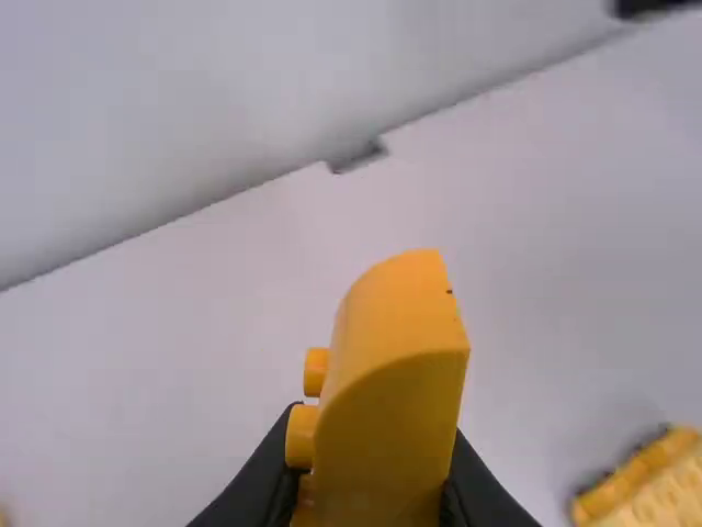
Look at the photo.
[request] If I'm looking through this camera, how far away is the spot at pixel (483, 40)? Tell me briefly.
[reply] The camera is 46.2 cm from the spot at pixel (483, 40).
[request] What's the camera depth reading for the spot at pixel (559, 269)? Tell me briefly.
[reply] Maybe 35.4 cm.
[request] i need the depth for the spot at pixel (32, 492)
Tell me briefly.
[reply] 28.8 cm.
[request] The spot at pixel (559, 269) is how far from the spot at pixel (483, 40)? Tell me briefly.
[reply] Approximately 27.4 cm.
